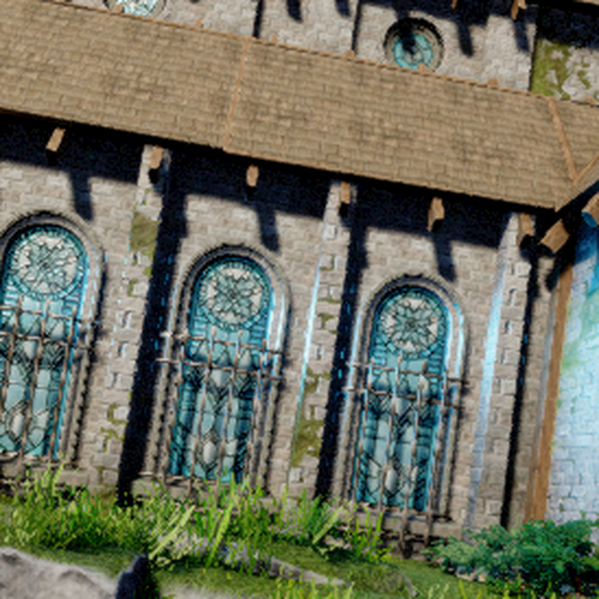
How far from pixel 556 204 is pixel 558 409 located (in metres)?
3.41

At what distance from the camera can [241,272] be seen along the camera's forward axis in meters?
11.7

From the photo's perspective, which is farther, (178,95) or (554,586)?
(178,95)

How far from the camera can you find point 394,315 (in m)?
11.8

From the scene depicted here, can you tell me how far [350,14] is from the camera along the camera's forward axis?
1615cm

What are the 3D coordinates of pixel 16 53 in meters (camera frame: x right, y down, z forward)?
(-4.75, -3.96, 12.48)

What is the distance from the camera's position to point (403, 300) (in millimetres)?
11925

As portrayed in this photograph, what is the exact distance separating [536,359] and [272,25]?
9.15 metres

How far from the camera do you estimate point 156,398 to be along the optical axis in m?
11.0

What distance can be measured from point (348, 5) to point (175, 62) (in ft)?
15.7

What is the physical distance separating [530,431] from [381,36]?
9281 mm

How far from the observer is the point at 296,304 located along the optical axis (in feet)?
38.1

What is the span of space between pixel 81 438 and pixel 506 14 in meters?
12.8

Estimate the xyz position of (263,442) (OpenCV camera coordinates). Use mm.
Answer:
(-582, 2333, 10927)

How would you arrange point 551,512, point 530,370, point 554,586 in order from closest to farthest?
1. point 554,586
2. point 551,512
3. point 530,370

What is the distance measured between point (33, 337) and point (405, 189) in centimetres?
630

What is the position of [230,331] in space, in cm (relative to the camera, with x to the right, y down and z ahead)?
(-113, 59, 1146)

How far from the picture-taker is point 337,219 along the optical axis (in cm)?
1157

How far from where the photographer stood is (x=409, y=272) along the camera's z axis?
11.8 m

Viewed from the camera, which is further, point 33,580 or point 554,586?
point 554,586

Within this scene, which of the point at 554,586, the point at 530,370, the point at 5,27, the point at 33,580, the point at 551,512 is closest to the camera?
the point at 33,580

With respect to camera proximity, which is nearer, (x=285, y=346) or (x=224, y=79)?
(x=285, y=346)

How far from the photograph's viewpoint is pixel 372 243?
39.4 ft
